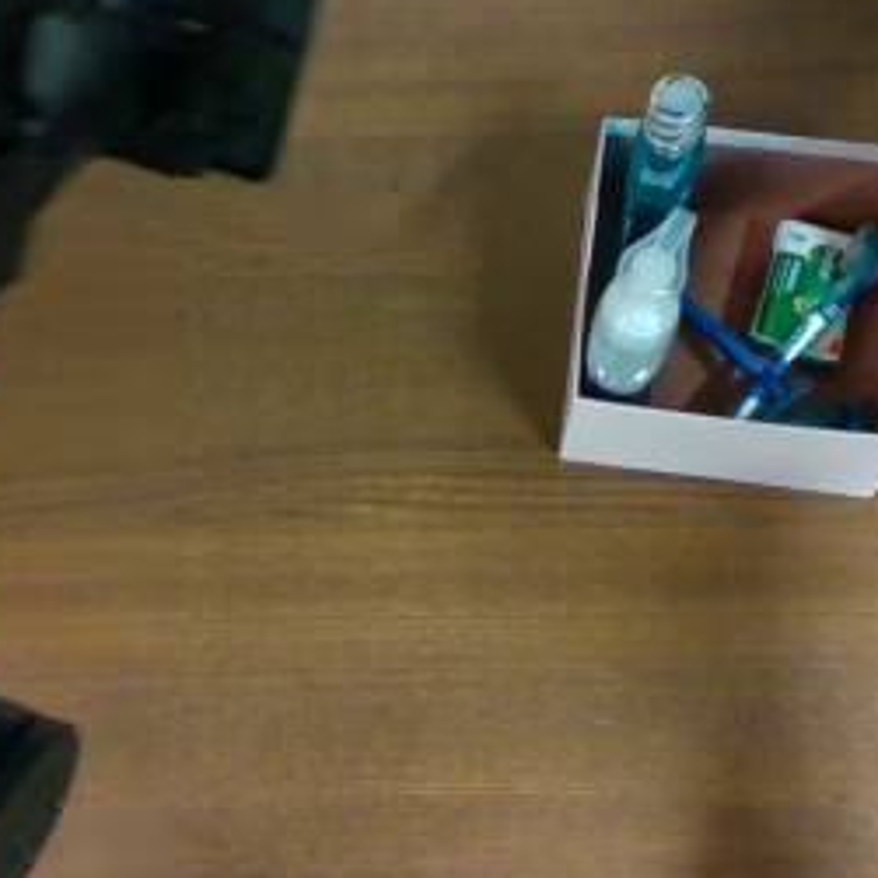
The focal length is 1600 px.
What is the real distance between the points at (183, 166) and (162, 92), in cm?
2.4
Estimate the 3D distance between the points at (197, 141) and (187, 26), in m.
0.04
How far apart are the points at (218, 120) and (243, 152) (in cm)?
2.6
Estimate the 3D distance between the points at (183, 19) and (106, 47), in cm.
5.1
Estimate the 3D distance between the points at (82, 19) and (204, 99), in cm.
6.8
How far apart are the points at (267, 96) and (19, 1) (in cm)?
14.3
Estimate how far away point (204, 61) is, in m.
0.48
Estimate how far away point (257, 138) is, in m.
0.51
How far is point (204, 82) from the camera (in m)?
0.48
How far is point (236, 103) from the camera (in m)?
0.51
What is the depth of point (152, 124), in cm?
49.3
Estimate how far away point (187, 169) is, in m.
0.50
